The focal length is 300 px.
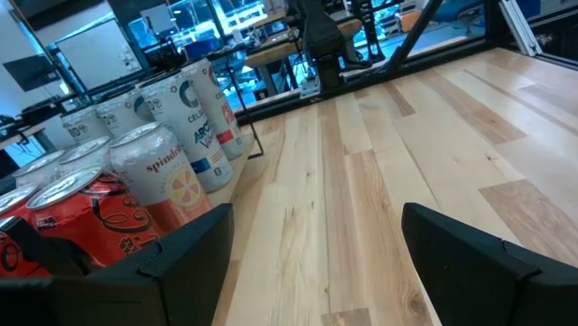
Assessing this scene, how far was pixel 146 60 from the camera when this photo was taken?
10.751 feet

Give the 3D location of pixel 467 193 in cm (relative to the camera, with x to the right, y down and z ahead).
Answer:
(18.3, 3.1, 30.9)

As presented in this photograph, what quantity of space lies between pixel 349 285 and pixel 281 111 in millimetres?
519

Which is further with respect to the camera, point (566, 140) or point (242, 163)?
point (242, 163)

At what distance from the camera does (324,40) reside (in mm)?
646

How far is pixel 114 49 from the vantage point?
3.280m

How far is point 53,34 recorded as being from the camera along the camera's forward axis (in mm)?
3274

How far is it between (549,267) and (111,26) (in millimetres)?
3973

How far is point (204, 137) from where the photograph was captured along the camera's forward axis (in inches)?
15.05

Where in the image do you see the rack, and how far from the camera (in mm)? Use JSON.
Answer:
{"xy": [238, 167], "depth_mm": 452}

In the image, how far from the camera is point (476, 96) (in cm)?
47.8

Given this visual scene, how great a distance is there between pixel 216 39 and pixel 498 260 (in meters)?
3.478

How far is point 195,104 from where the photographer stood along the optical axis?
0.370 meters

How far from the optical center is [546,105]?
39.1 cm

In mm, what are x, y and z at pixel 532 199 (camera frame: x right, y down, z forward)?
(224, 33, 275)

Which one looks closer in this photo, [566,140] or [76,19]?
[566,140]

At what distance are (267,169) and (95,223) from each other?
1.039ft

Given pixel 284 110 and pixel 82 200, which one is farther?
pixel 284 110
